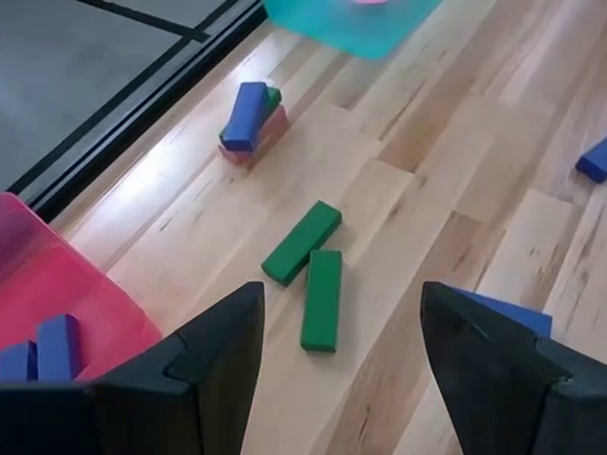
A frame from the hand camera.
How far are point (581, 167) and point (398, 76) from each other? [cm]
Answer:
19.4 centimetres
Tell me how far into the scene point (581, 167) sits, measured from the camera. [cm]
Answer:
33.1 centimetres
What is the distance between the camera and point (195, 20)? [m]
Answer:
2.160 metres
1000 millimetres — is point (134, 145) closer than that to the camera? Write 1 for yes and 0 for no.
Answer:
1
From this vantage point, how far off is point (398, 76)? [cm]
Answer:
42.7 centimetres
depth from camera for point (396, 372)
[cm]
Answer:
27.3 centimetres
